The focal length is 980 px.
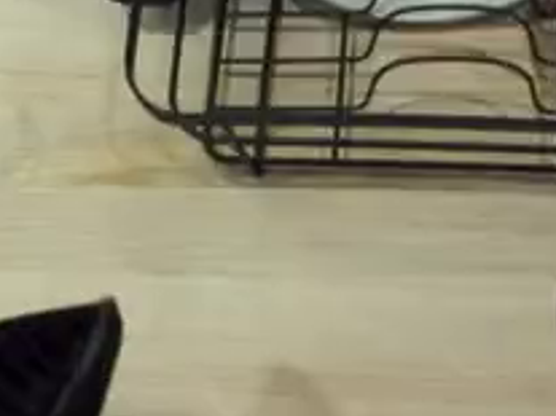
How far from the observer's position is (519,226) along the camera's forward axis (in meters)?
0.47

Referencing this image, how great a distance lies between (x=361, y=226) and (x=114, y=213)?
124mm

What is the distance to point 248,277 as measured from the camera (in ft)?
1.56

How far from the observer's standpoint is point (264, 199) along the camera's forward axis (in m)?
0.49

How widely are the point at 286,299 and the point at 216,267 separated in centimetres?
3.8

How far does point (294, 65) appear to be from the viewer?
0.51 metres

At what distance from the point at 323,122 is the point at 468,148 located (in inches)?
3.24

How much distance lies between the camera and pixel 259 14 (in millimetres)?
527

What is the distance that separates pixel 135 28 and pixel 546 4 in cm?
21.4

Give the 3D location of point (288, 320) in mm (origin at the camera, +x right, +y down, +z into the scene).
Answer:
(5, 54, 467)

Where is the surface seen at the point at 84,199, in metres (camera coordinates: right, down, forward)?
(-0.097, -0.004, 0.502)

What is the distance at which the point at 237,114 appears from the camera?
0.41 meters

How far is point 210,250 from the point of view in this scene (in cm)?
48.4

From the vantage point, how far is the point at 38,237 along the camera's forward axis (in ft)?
1.63

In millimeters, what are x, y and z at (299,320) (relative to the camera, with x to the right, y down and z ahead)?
(10, 54, 466)

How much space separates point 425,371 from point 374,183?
3.81 inches

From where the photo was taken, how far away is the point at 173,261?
0.48 metres

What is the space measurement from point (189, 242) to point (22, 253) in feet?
0.28
